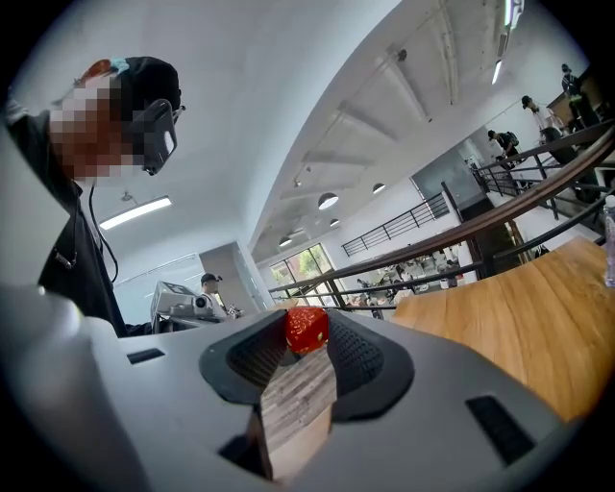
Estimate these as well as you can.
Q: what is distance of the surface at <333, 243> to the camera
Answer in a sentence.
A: The distance from the camera to the surface at <333, 243> comes out to 22.2 feet.
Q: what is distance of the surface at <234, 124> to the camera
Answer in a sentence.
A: The distance from the camera to the surface at <234, 124> comes out to 5.1 feet.
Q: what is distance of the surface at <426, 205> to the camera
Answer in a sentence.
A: The distance from the camera to the surface at <426, 205> comes out to 12.7 feet.
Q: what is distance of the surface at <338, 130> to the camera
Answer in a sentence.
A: The distance from the camera to the surface at <338, 130> comes out to 8.5 feet.
